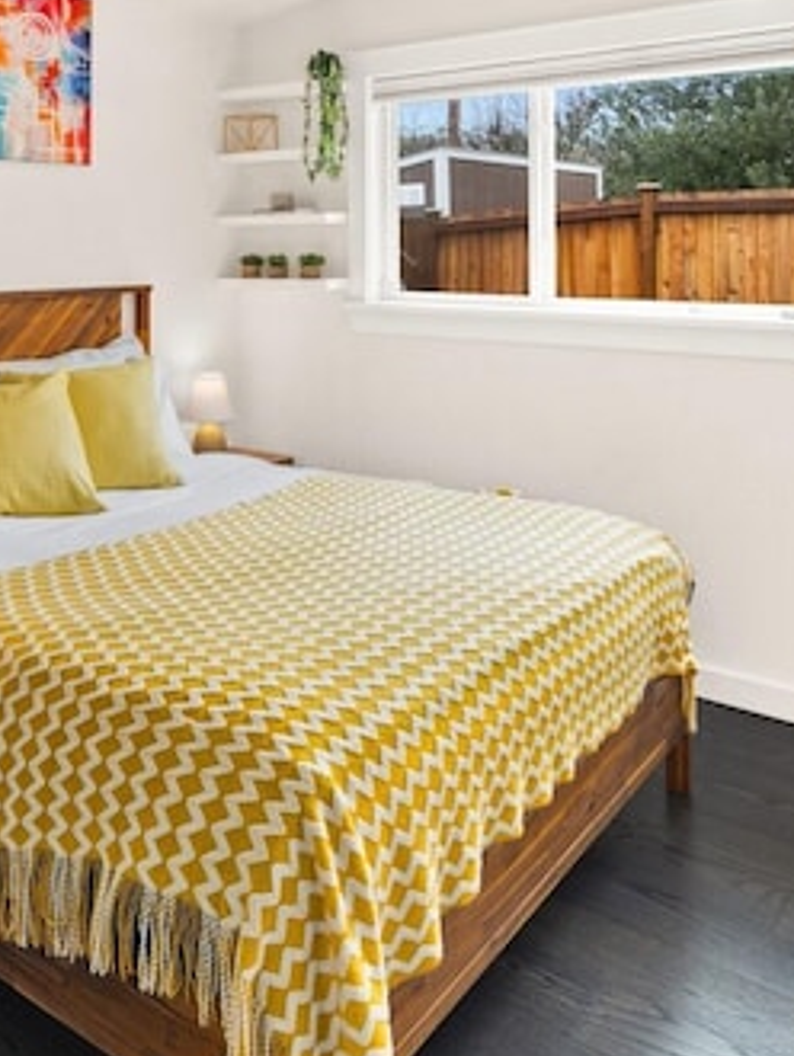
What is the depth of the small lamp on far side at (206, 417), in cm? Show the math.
Opposite edges: (207, 370), (212, 452)
Actual size ≈ 32.2 cm
Size in the image = √((212 - 207)² + (452 - 370)²) = 82 px
Focal length ≈ 1160 px
Distance from the camera = focal length · actual size / size in the image = 1160 · 32.2 / 82 = 455.5 cm
